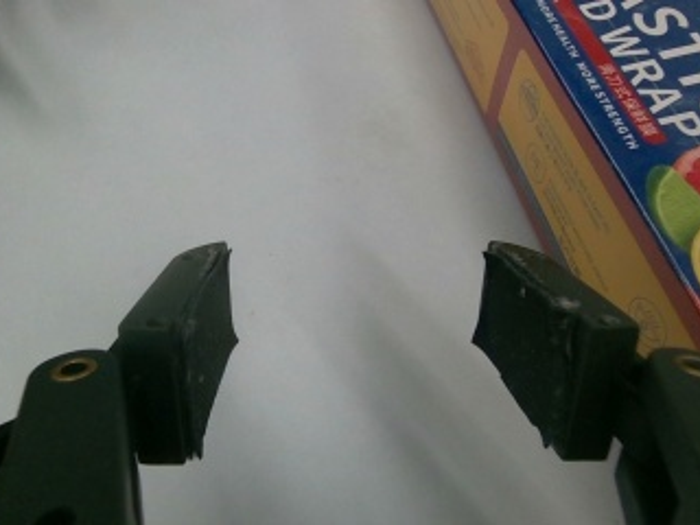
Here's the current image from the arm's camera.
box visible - Yes
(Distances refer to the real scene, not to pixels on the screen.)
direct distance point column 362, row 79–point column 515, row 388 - 16 centimeters
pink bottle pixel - No pink bottle visible
